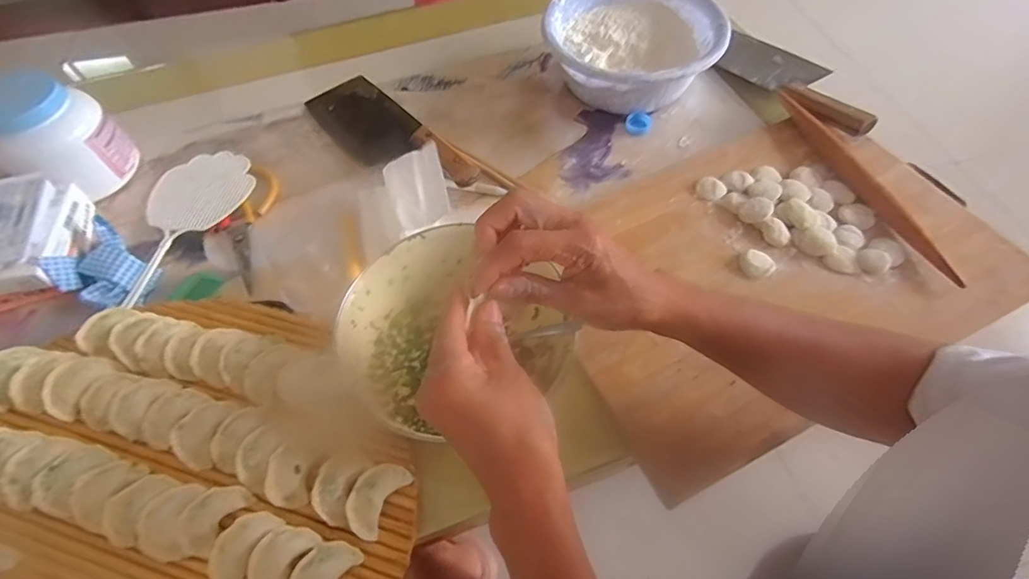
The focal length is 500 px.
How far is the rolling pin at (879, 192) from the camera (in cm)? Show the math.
Endpoints: (779, 97), (965, 283)
True size ~ 30.1 cm
Size in pixels = sqrt((965 - 779)**2 + (283 - 97)**2) = 263 px
Distance from the camera = focal length * true size / size in pixels = 500 * 30.1 / 263 = 57.2 cm
